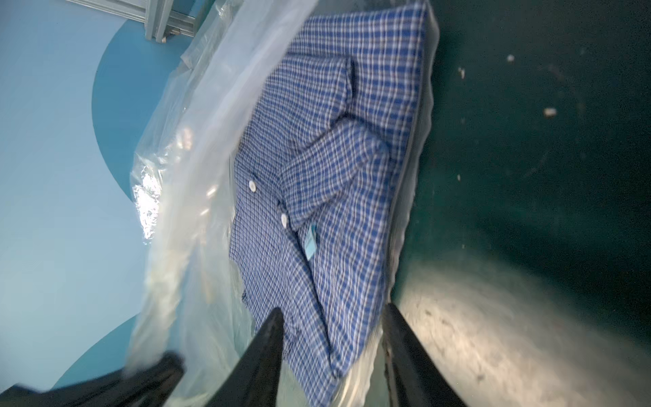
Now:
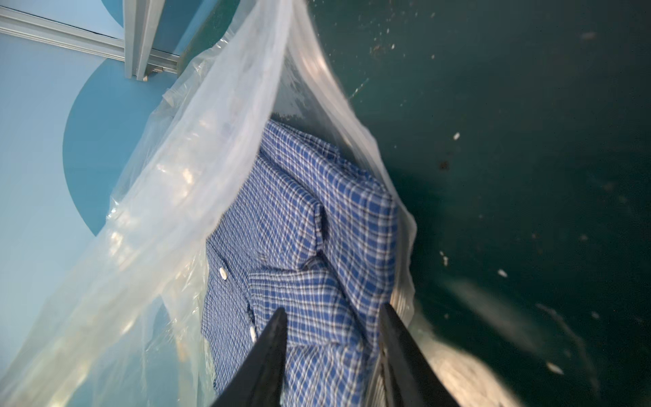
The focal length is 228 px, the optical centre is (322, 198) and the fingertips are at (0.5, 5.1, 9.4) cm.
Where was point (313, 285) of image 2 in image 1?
[343, 135]
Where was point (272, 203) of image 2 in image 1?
[303, 87]
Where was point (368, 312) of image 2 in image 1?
[394, 127]
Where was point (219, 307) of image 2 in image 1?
[248, 222]
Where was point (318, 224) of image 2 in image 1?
[349, 76]
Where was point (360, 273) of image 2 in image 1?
[389, 96]
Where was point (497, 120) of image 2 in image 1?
out of view
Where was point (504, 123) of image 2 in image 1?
out of view
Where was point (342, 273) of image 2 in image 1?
[371, 109]
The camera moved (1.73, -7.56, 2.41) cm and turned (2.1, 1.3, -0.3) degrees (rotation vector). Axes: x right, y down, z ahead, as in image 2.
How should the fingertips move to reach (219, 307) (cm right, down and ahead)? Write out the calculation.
Same point in image 1: (248, 222)
Lens distortion: small, but non-square pixels can throw off triangulation
Depth by eye ~ 25.9 cm
Right of the camera ~ -11.8 cm
Down from the camera ~ 11.5 cm
From the fingertips = (right, down, depth) - fingertips = (-11.8, 11.5, 25.9) - (0.5, 5.1, 9.4) = (-12.3, 6.4, 16.5) cm
Would the fingertips close on that exact spot? no
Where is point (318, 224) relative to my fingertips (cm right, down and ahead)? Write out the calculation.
Same point in image 1: (349, 76)
Lens distortion: small, but non-square pixels can throw off triangulation
Depth by eye ~ 12.6 cm
Right of the camera = (x - centre x) * depth / focal length = (318 - 322) * 12.6 / 228 = -0.2 cm
Down from the camera = (y - centre y) * depth / focal length = (224 - 198) * 12.6 / 228 = 1.4 cm
From the fingertips = (right, down, depth) - fingertips = (-0.2, 1.4, 12.6) - (0.5, 5.1, 9.4) = (-0.7, -3.7, 3.2) cm
Would the fingertips close on that exact spot? no
